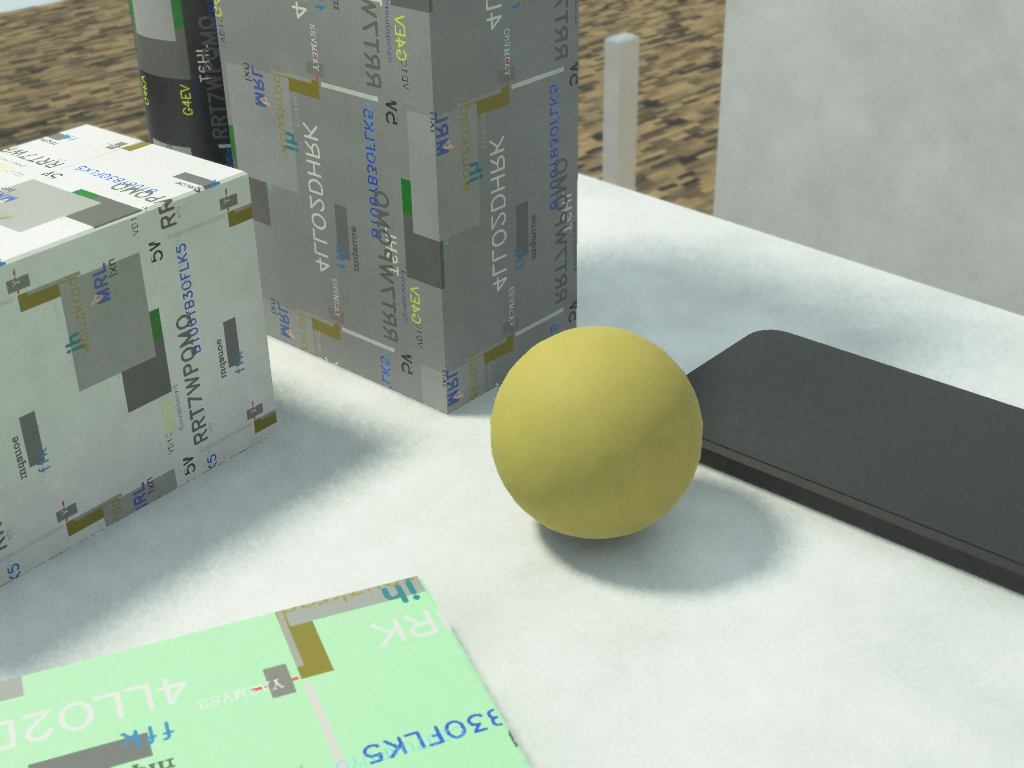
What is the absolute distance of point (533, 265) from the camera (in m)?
0.418

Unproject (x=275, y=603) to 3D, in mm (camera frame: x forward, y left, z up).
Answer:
(330, 58, -54)

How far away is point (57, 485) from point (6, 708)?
0.075 meters

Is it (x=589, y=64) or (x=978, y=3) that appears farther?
(x=589, y=64)

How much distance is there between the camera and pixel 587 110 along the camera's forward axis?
3.690 m

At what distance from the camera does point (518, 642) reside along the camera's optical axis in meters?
0.316

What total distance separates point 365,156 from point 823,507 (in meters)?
0.161

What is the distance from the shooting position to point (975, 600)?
0.327 metres

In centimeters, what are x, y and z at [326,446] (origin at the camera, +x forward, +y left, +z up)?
(39.4, 5.4, -1.8)

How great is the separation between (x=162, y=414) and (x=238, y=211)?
58 mm

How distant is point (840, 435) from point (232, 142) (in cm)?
20.8

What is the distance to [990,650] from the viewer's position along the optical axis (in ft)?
1.020

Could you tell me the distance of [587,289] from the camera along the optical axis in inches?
19.13

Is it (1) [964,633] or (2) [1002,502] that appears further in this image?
(2) [1002,502]

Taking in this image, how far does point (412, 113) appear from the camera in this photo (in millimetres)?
368

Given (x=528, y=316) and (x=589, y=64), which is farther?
(x=589, y=64)

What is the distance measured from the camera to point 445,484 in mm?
375

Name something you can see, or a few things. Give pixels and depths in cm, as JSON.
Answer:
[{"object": "ball", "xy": [596, 432], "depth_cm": 31.9}]
